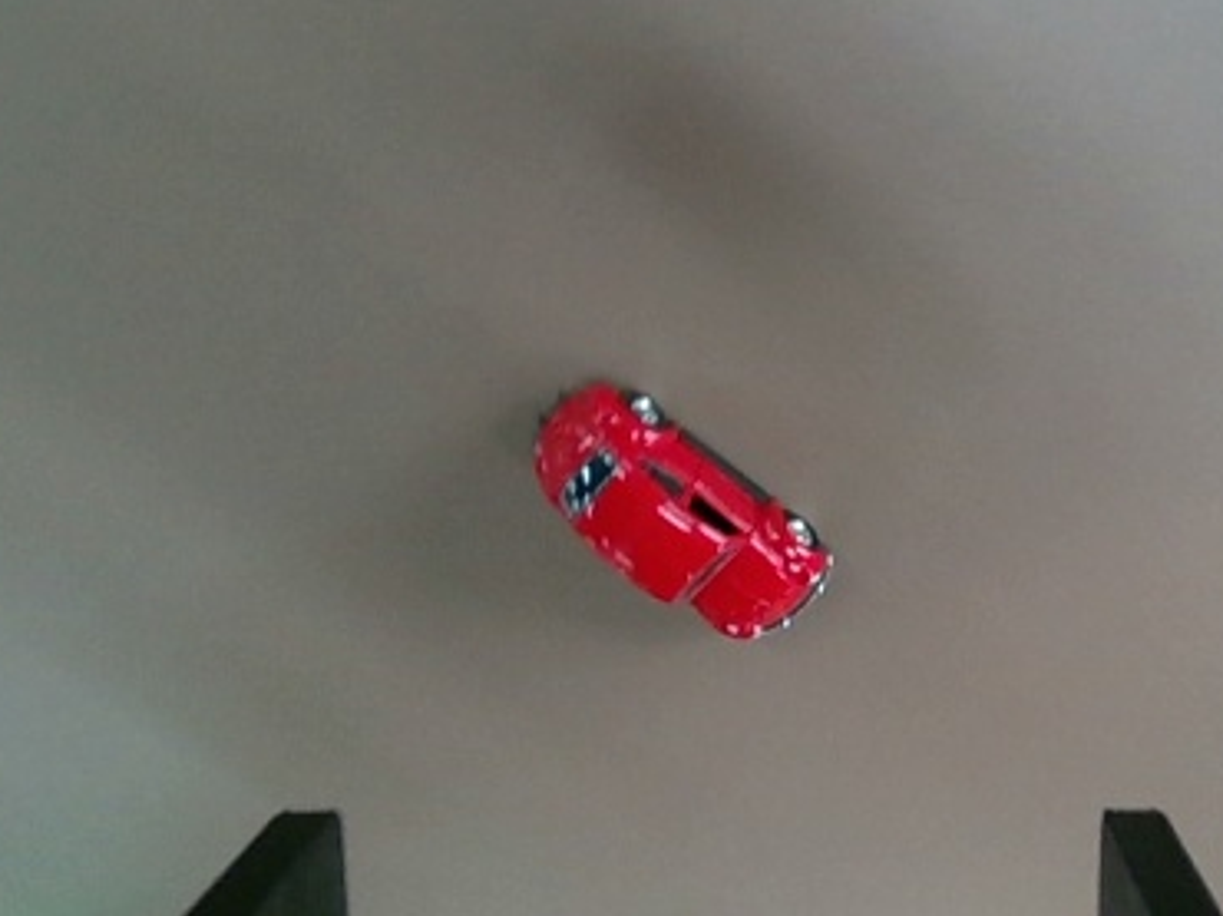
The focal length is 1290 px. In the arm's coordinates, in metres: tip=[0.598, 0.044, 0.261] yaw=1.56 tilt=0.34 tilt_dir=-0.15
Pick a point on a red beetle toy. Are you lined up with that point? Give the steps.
Red beetle toy: at (659, 504)
Where the gripper would land: (810, 209)
Offset right in the picture ≈ -0.049 m
Offset up in the picture ≈ -0.088 m
Picture right, in the arm's axes = (cos(yaw), sin(yaw)) = (cos(1.56), sin(1.56)) = (0.011, 1.000)
Picture up, in the arm's axes = (-sin(yaw), cos(yaw)) = (-1.000, 0.011)
Move = offset right · picture right + offset up · picture up = -0.049 · (0.011, 1.000) + (-0.088) · (-1.000, 0.011) = (0.087, -0.050) m
Target = tip + move = (0.598, 0.044) + (0.087, -0.050) = (0.685, -0.006) m
Distance to move = √(0.087² + (-0.050)²) = 0.100 m
Lined up (within 0.02 m)? 0.100 ≥ 0.02, so no
